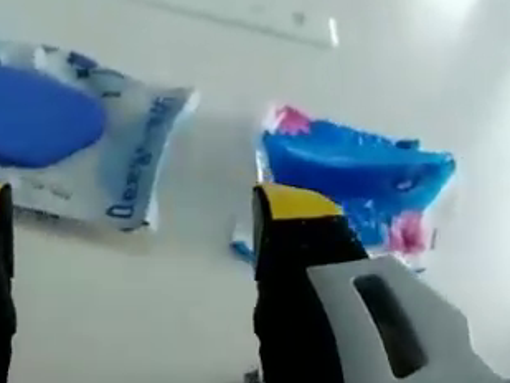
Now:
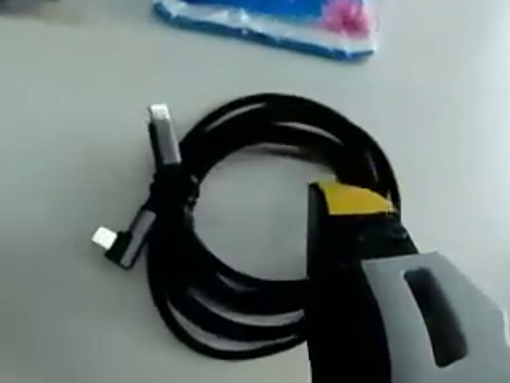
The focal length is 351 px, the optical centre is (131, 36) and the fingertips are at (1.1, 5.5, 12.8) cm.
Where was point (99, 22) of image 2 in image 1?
[170, 251]
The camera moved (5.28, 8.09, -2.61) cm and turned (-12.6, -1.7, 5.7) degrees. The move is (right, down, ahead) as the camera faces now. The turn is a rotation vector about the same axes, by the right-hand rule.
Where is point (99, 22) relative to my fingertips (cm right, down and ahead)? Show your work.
Match in image 1: (170, 251)
Lens distortion: too large to triangulate
Depth ≈ 19.5 cm
Right of the camera = (x - centre x) · depth / focal length = (99 - 131) · 19.5 / 351 = -1.8 cm
Down from the camera = (y - centre y) · depth / focal length = (22 - 36) · 19.5 / 351 = -0.8 cm
Offset = (right, down, depth) - fingertips = (-1.8, -0.8, 19.5) - (1.1, 5.5, 12.8) = (-2.9, -6.3, 6.7) cm
Between the fingers? no
